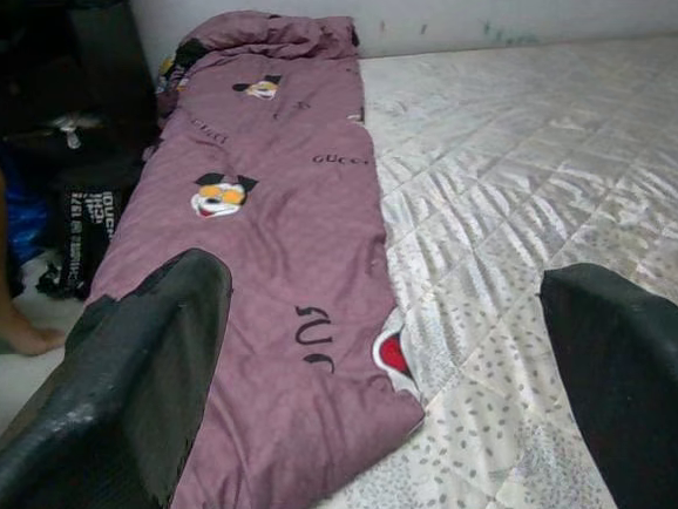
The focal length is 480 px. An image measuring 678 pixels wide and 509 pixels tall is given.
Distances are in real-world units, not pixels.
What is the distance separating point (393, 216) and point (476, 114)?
431mm

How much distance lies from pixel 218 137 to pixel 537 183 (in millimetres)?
604

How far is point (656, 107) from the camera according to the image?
1.004m

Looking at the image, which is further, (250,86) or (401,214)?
(250,86)

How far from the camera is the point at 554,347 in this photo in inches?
3.94

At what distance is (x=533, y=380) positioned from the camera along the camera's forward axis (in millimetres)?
496

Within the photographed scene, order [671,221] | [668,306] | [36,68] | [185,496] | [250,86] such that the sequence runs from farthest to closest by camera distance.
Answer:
[250,86] > [36,68] > [671,221] > [185,496] > [668,306]

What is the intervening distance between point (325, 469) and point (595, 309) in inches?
14.56

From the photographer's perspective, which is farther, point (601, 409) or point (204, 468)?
point (204, 468)

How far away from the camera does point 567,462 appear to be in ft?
1.391

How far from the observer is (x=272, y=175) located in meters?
0.824

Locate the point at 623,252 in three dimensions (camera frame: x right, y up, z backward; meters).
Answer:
(0.388, 0.002, -0.644)

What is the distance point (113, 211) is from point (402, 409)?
0.914 m

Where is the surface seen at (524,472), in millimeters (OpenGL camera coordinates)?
(165, -193, -420)

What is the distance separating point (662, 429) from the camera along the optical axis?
65mm

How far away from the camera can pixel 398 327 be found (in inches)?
21.15

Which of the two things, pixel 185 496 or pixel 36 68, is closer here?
pixel 185 496

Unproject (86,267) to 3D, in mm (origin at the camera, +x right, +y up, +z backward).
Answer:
(-606, -32, -1154)

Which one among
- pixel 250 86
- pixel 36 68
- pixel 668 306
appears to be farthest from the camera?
pixel 250 86

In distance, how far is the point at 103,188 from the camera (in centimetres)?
109.9

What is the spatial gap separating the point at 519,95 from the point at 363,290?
768 mm

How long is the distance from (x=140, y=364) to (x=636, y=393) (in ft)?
0.234

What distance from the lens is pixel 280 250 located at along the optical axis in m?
0.664
